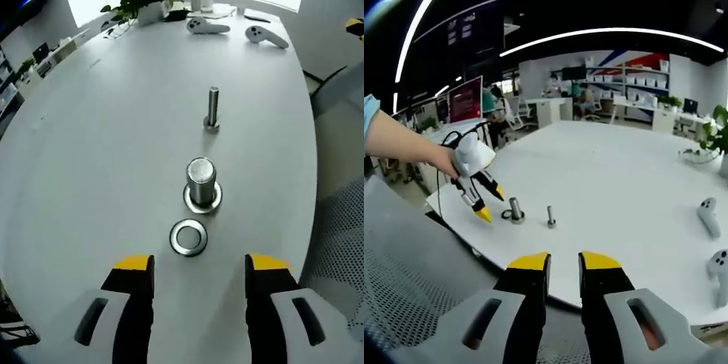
Q: Distance of the washer at (x=189, y=236) from the lens, in centimetres? A rough figure will do. Reply in plain English.
A: About 15 centimeters.
Q: Depth to the white counter at (x=95, y=167), please. (in centimetres) A rough figure will do. Reply in plain English.
A: Estimated at 19 centimeters.
Q: Estimate depth: the thin stud at (x=212, y=108). (in centimetres) A rough figure will do. Reply in plain English.
A: Maybe 15 centimeters.
Q: Please determine how far apart pixel (x=188, y=85) and the white counter at (x=95, y=167) are. (in centimetres) A rough figure will do. Reply in plain English.
A: I get 19 centimeters.
Q: which one closer to camera, pixel (x=260, y=271) or pixel (x=180, y=153)? Reply in plain English.
A: That's pixel (x=260, y=271).
Q: Give me the depth of the thick stud at (x=201, y=182). (in centimetres) A rough figure will do. Reply in plain English.
A: Its depth is about 10 centimeters.
Q: If I'm looking through this camera, how far away is pixel (x=188, y=85), in centimetres? A rough figure will do. Reply in plain English.
A: 23 centimeters or so.
Q: Pixel (x=143, y=71) and pixel (x=314, y=223): which of them is farther from the lens? Reply in plain English.
A: Pixel (x=143, y=71), I'd say.
